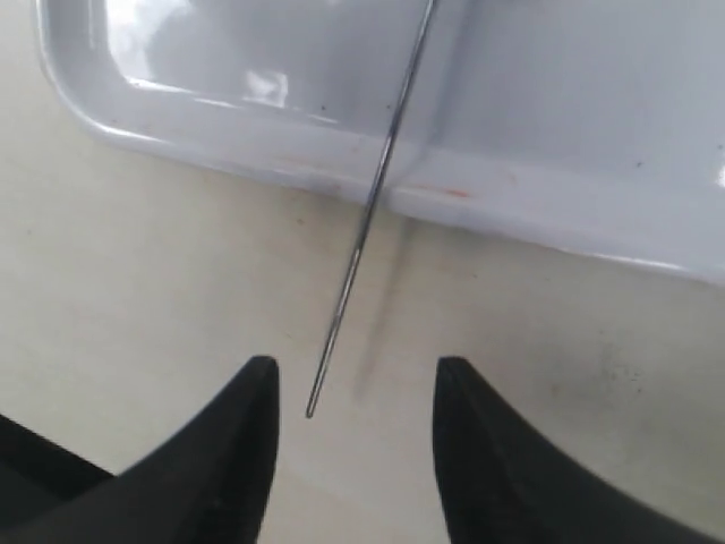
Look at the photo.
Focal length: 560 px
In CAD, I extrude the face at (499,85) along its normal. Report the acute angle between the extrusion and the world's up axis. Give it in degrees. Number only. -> 1
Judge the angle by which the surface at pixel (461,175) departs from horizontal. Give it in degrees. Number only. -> 23
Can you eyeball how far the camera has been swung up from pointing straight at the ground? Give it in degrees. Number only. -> 29
